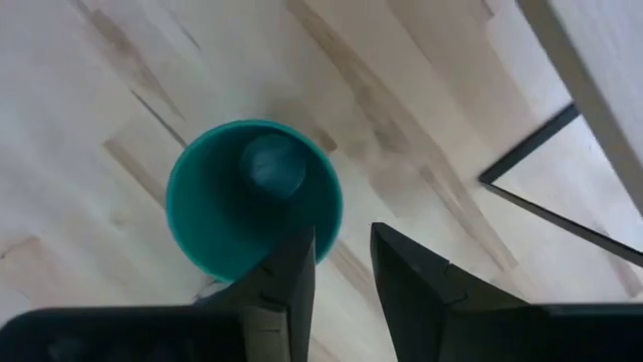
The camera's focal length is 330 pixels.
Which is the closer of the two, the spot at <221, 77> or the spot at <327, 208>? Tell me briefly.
The spot at <327, 208>, I think.
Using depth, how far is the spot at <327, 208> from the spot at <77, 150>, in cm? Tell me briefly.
~19.4 cm
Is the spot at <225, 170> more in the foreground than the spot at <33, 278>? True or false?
True.
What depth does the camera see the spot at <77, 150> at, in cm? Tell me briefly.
23.5 cm from the camera.
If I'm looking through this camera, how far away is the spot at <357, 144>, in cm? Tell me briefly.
The spot at <357, 144> sits about 24.8 cm away.
